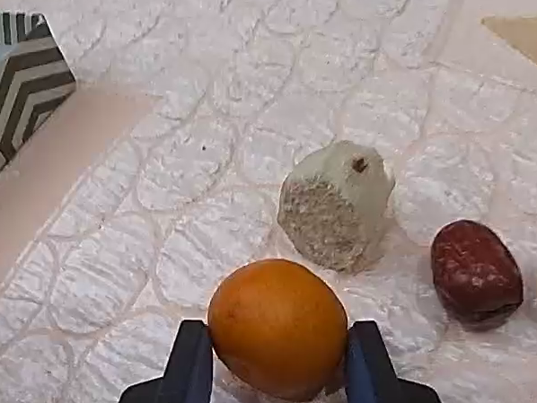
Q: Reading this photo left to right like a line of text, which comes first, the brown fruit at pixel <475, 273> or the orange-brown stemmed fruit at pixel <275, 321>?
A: the orange-brown stemmed fruit
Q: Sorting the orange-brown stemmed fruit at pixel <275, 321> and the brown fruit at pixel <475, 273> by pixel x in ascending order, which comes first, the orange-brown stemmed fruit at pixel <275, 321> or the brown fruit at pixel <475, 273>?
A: the orange-brown stemmed fruit
